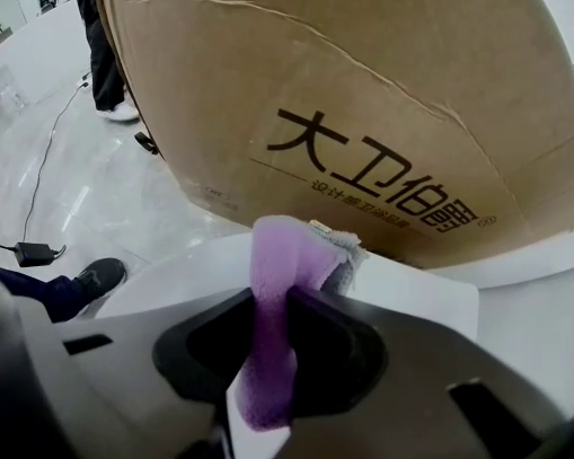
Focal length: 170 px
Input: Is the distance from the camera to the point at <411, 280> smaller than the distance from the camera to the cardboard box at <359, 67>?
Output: no
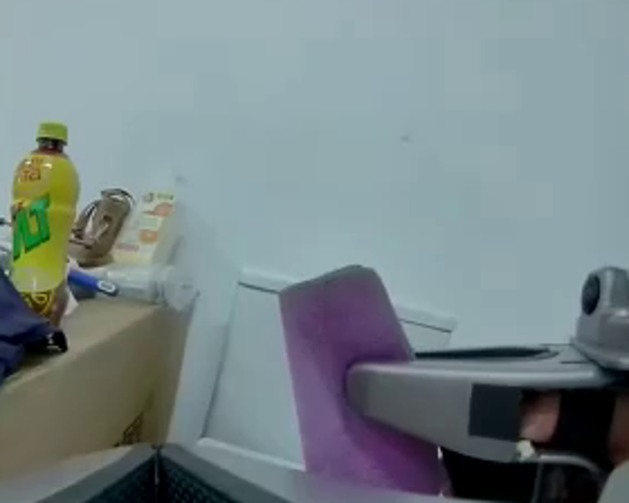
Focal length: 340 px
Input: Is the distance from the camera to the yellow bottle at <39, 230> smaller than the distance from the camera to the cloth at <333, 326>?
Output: no
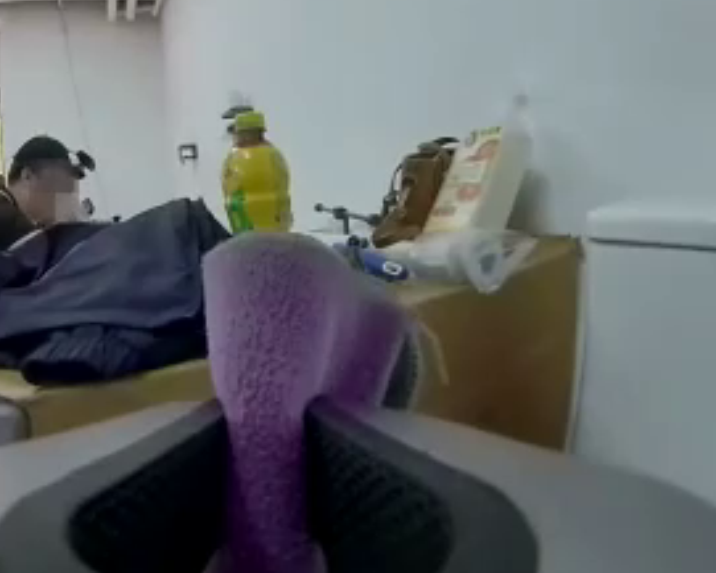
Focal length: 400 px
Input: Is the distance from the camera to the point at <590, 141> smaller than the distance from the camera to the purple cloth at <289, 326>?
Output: no
